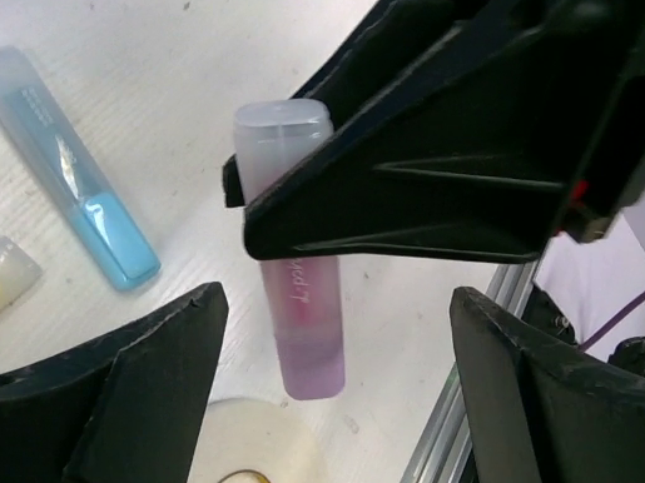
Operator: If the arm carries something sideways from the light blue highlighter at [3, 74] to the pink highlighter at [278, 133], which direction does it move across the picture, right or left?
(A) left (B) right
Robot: (B) right
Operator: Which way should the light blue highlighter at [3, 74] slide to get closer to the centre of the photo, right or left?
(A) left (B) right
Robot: (B) right
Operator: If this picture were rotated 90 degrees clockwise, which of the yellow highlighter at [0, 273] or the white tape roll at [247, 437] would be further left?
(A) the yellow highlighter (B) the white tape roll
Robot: (B) the white tape roll
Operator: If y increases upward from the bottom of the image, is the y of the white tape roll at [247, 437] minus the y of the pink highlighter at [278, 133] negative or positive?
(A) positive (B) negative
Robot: (B) negative
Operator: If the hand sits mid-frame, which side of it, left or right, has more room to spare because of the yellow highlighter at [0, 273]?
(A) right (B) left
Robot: (A) right
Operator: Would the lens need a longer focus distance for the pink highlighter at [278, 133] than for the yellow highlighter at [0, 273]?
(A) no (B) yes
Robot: (A) no
